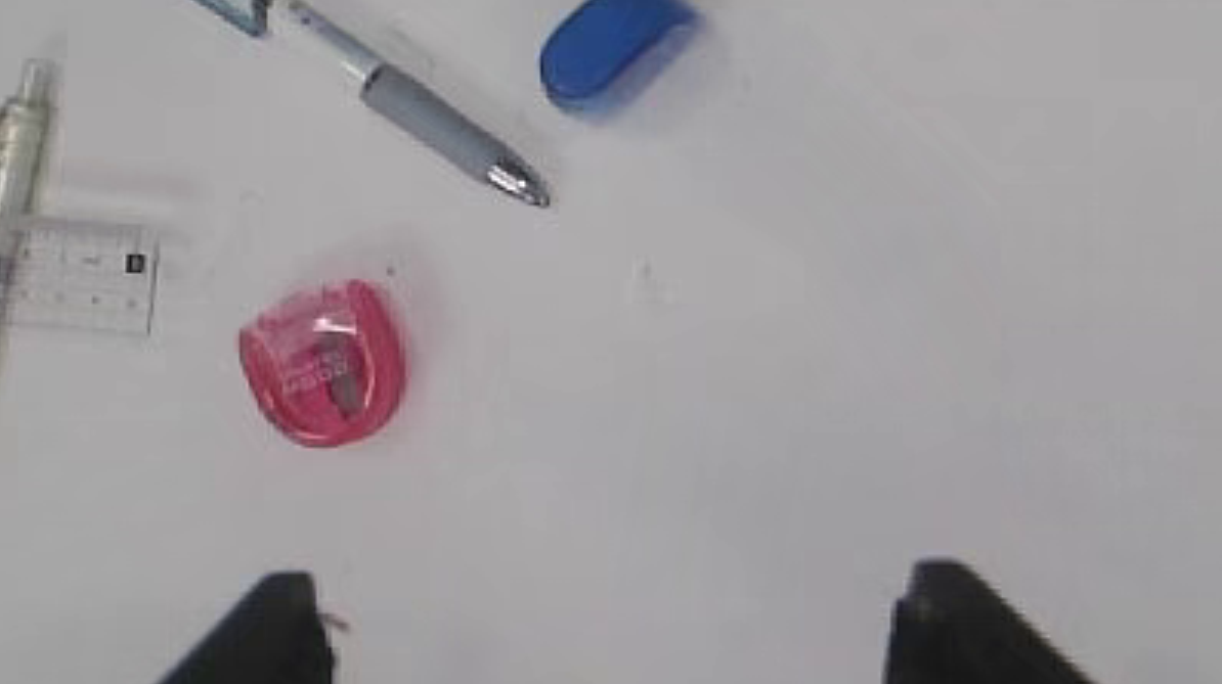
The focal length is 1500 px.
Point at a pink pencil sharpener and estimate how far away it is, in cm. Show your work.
Location: (323, 351)
Endpoints: (301, 292), (350, 440)
Size in pixels = sqrt((350 - 301)^2 + (440 - 292)^2) = 156 px
Physical size ≈ 4.2 cm
Distance from the camera = focal length * physical size / size in pixels = 1500 * 4.2 / 156 = 40.4 cm
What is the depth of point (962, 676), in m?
0.10
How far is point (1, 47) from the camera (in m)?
0.41
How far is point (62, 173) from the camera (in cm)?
41.0
